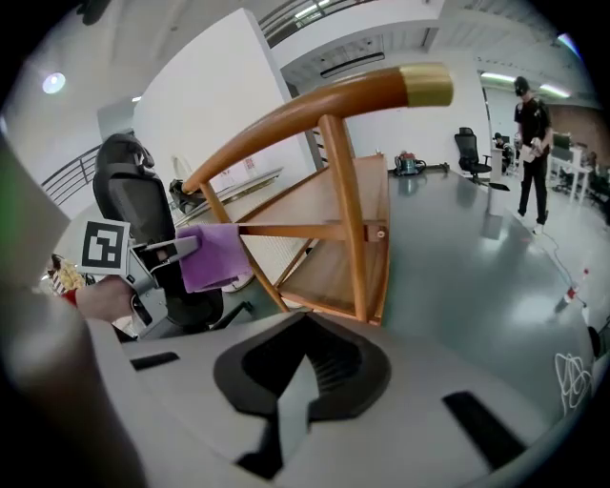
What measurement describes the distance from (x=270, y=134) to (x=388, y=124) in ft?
11.275

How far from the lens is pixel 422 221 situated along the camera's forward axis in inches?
42.38

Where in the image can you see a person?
(531, 143)

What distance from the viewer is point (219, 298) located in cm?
54.5

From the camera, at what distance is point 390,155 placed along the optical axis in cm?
247.5

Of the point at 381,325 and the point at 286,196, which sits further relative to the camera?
the point at 381,325

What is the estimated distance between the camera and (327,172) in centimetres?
59.6

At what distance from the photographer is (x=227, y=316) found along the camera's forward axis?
0.752 meters

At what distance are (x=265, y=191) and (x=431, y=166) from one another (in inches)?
134.74

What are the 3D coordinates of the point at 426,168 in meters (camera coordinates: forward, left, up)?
(2.224, -2.448, 1.549)

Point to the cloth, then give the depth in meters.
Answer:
[212, 254], 0.236 meters

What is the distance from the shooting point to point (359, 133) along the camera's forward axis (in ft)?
8.181

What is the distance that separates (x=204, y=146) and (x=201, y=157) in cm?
14.3

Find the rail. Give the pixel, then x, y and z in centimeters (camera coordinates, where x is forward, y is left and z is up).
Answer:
(314, 111), at (8.0, -0.5, 9.3)

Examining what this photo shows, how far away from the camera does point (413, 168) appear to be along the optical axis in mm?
2144

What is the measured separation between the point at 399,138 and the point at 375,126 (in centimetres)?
55.3

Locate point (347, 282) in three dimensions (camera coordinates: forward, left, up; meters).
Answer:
(0.348, -0.103, -0.097)

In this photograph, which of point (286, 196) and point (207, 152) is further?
point (207, 152)

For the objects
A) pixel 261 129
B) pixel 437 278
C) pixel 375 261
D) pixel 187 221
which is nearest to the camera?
pixel 261 129

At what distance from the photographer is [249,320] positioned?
2.789ft
